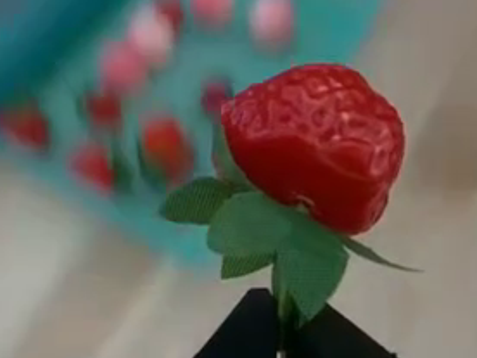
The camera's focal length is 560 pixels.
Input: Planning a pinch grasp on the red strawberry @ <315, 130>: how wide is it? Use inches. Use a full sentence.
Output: The red strawberry @ <315, 130> is roughly 1.2 inches across.
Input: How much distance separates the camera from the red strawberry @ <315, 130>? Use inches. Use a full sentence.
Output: The z-distance from the camera to the red strawberry @ <315, 130> is 3.8 inches.
